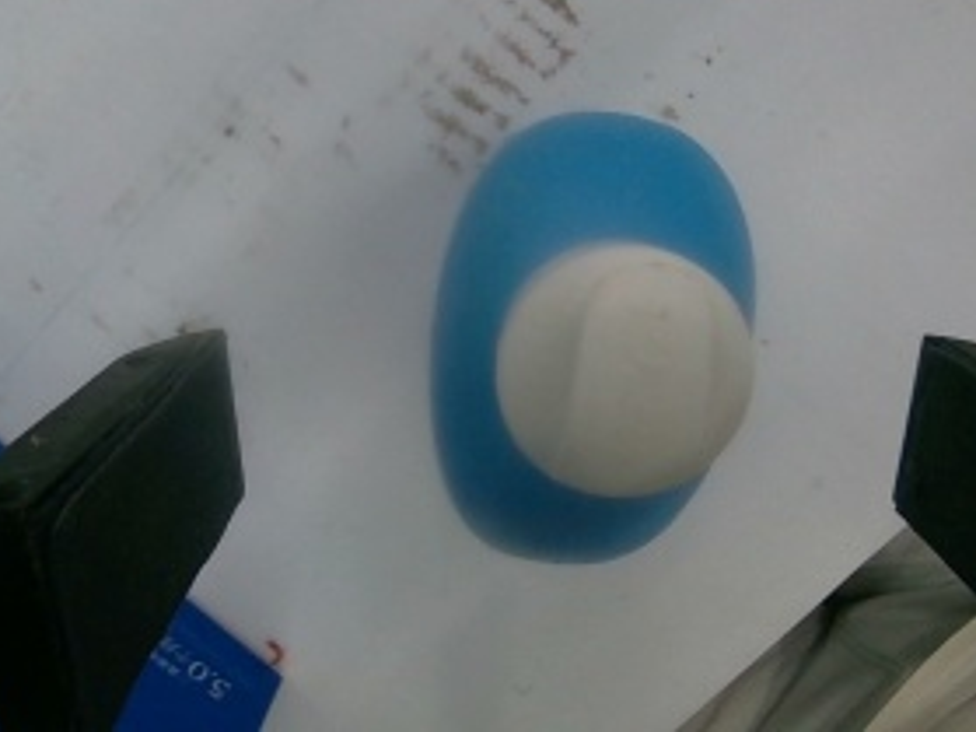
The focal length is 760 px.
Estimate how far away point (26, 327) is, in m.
0.284
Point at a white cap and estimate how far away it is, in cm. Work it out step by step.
Pixel: (627, 337)
Edge pixels: (498, 371), (750, 371)
Size in pixels = 750 − 498 = 252 px
Actual size ≈ 3.0 cm
Distance from the camera = focal length × actual size / size in pixels = 760 × 3.0 / 252 = 9.0 cm
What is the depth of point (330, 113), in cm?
27.2
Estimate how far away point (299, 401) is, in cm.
29.0
